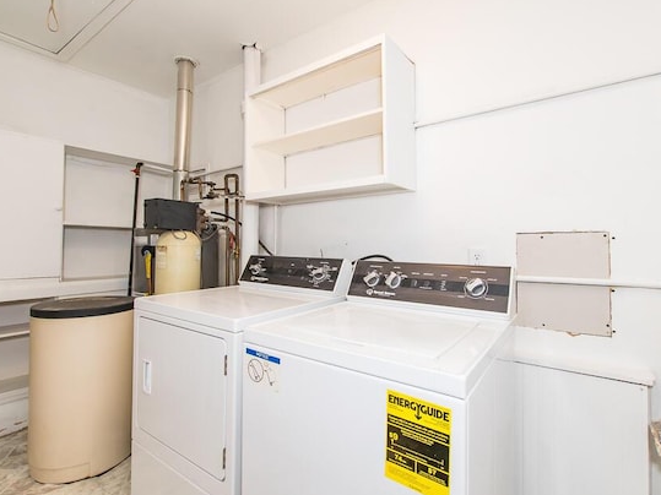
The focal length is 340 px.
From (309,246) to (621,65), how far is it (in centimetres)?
166

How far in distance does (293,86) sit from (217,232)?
1211mm

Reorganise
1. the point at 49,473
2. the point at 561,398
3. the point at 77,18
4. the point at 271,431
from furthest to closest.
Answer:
the point at 77,18, the point at 49,473, the point at 561,398, the point at 271,431

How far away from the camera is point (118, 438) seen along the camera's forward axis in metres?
1.86

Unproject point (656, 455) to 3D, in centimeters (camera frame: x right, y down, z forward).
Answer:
(114, 73, 116)

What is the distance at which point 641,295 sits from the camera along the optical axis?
120cm

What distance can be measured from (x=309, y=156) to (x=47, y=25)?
1845 mm

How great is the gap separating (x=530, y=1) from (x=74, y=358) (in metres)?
2.70

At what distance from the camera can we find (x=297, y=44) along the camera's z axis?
2.23 metres

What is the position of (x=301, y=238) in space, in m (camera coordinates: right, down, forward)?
(-0.19, -0.06, 2.17)

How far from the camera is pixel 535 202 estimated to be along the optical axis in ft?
4.56

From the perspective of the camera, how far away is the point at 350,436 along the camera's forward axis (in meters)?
0.85

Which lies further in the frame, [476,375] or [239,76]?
[239,76]

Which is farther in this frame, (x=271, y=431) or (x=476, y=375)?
(x=271, y=431)

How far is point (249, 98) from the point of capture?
2.04m

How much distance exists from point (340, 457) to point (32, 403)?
5.94 ft

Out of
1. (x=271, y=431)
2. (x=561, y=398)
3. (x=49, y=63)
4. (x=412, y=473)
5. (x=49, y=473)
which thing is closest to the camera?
(x=412, y=473)

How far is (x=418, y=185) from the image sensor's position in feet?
5.59

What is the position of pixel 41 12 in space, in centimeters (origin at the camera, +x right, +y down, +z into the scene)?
(-173, -141, 204)

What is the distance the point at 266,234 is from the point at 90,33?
5.70 feet

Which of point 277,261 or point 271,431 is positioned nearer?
point 271,431

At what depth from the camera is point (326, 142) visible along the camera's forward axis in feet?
6.57

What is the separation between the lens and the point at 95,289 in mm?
2535
